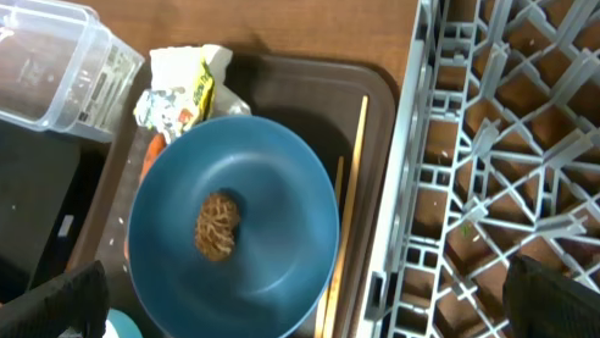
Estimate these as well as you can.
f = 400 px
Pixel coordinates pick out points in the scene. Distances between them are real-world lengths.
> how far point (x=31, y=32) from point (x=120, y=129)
Somewhere around 249mm.
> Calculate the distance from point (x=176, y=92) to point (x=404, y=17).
About 244mm apart.
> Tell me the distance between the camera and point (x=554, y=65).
The camera is 323mm from point (x=554, y=65).
